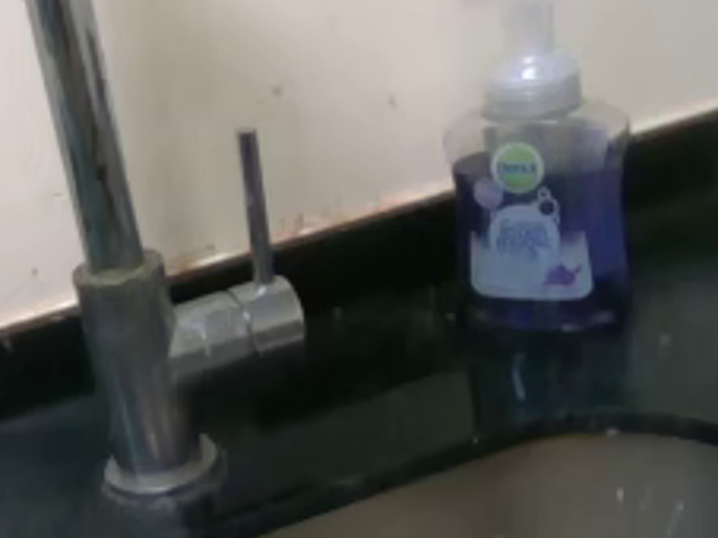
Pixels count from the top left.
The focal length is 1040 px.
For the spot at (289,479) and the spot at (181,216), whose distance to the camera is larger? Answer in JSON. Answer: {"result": "spot at (181,216)"}
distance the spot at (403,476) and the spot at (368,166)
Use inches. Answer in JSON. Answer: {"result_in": 8.8}
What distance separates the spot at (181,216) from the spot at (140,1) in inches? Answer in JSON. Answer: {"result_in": 4.5}
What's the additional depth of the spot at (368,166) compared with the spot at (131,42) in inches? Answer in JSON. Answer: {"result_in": 3.3}
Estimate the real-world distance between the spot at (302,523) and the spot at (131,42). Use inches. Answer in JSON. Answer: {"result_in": 10.3}
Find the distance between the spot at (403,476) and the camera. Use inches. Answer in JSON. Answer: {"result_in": 17.6}
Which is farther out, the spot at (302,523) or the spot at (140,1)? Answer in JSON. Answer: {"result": "spot at (140,1)"}
